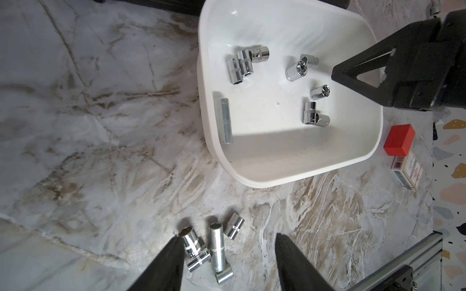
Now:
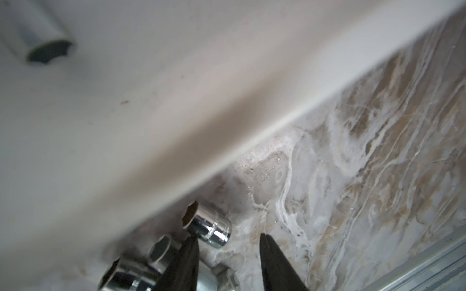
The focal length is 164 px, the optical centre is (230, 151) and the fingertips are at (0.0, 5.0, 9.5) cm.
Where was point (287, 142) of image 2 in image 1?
[271, 200]
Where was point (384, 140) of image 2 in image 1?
[305, 217]
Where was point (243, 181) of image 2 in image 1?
[251, 210]
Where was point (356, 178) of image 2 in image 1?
[293, 232]
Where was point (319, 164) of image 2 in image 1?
[280, 217]
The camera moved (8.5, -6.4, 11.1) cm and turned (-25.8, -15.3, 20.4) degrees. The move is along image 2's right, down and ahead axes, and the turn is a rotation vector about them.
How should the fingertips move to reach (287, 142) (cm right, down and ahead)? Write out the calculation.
Same point in image 1: (271, 200)
Lens distortion: small, but non-square pixels can throw off triangulation
Depth ≈ 9.7 cm
Right of the camera = (x − centre x) × depth / focal length = (287 − 230) × 9.7 / 164 = 3.4 cm
Down from the camera = (y − centre y) × depth / focal length = (142 − 151) × 9.7 / 164 = -0.5 cm
Offset = (right, down, depth) − fingertips = (3.4, -0.5, 9.7) − (0.0, 5.0, 9.5) = (3.4, -5.5, 0.2) cm
Would the fingertips close on that exact spot? no
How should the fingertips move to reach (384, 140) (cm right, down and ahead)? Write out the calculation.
Same point in image 1: (305, 217)
Lens distortion: small, but non-square pixels can throw off triangulation
Depth ≈ 11.2 cm
Right of the camera = (x − centre x) × depth / focal length = (384 − 230) × 11.2 / 164 = 10.5 cm
Down from the camera = (y − centre y) × depth / focal length = (140 − 151) × 11.2 / 164 = -0.8 cm
Offset = (right, down, depth) − fingertips = (10.5, -0.8, 11.2) − (0.0, 5.0, 9.5) = (10.5, -5.8, 1.7) cm
Would the fingertips close on that exact spot? no
